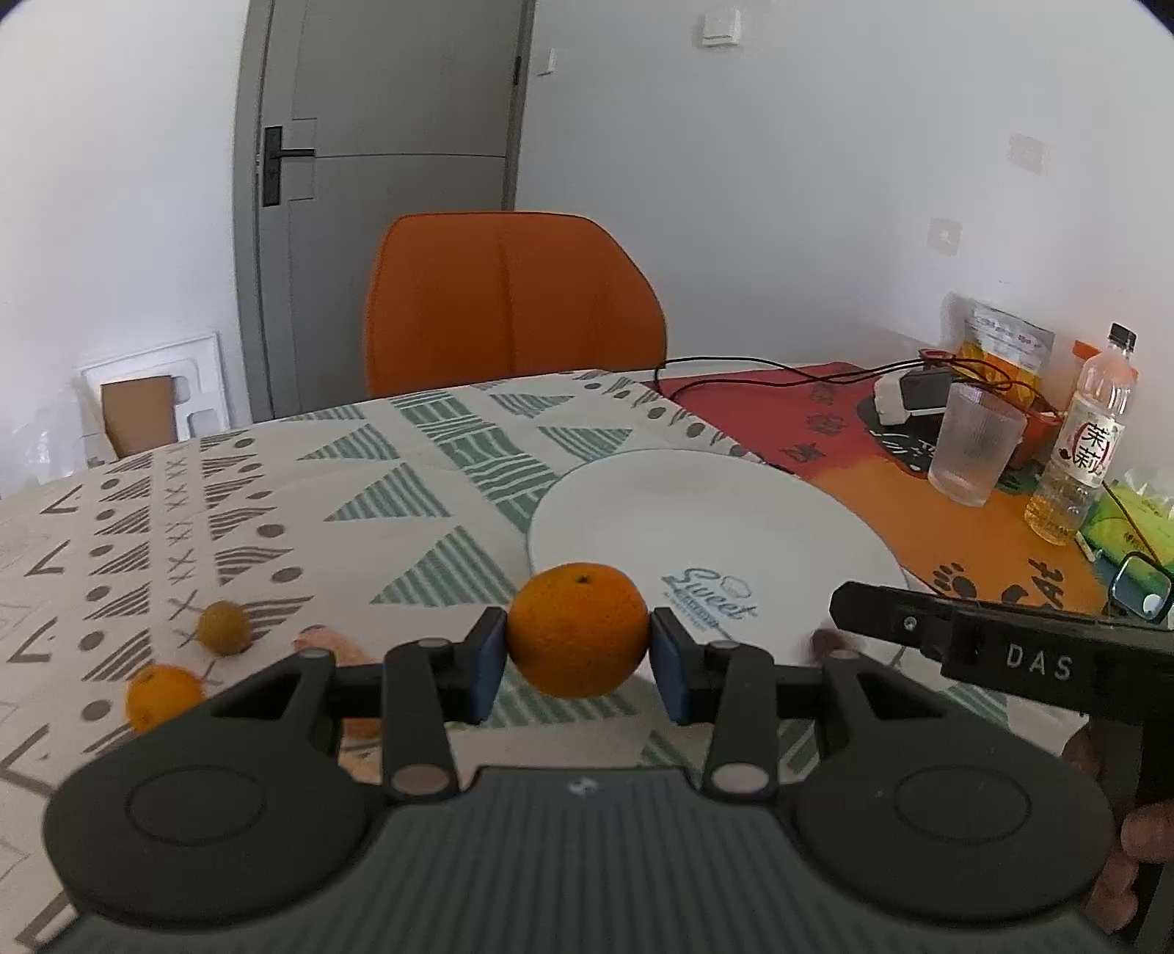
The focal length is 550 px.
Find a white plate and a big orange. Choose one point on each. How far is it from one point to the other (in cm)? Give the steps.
White plate: pixel (748, 551), depth ≈ 32.0 cm
Big orange: pixel (577, 630), depth ≈ 12.6 cm
Difference across the image ≈ 10.2 cm
Depth difference = 32.0 - 12.6 = 19.4 cm
Distance = sqrt(difference across the image^2 + depth difference^2) = sqrt(10.2^2 + 19.4^2) = 21.9 cm
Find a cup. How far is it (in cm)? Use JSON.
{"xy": [980, 435], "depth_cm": 40.1}
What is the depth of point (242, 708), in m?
0.073
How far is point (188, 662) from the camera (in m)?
0.204
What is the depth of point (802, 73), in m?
0.705
